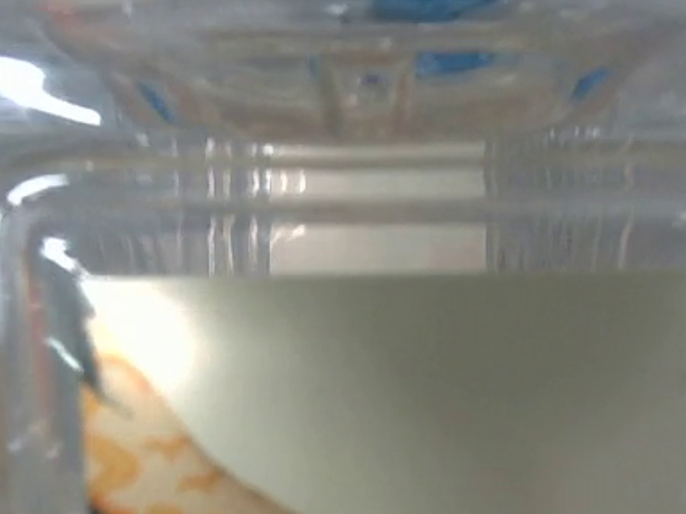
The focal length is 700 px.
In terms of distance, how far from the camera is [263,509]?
0.142ft

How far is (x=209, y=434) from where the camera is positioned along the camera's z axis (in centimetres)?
4.4

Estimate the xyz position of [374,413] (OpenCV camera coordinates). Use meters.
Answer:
(0.002, 0.010, 0.044)

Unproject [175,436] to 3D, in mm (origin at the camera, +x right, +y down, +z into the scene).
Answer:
(-11, 12, 45)

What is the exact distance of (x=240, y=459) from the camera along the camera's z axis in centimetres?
4.4

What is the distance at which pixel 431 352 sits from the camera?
4.5 centimetres

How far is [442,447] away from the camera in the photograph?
0.044 meters

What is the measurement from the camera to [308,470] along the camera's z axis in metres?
0.044

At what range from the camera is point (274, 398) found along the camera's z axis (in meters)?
0.045

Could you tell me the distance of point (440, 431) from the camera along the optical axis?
1.75 inches

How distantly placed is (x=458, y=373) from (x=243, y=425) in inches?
0.56

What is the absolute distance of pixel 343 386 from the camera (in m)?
0.045

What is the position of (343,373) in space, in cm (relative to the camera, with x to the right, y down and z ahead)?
(0.0, 0.8, 4.5)
